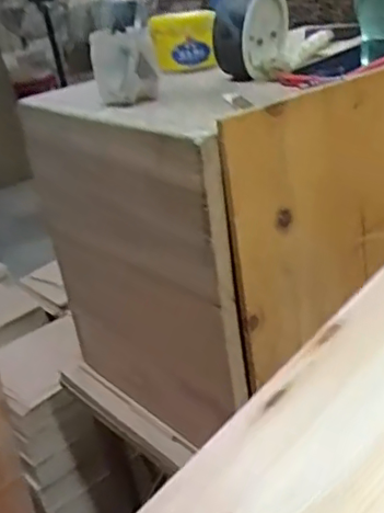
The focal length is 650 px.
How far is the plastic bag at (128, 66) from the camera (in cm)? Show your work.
Opposite edges: (129, 27), (128, 105)
Actual span ≈ 7.9 cm
Apparent span = √((129 − 128)² + (105 − 27)²) = 78 px
Distance = focal length × actual span / apparent span = 650 × 7.9 / 78 = 65.8 cm
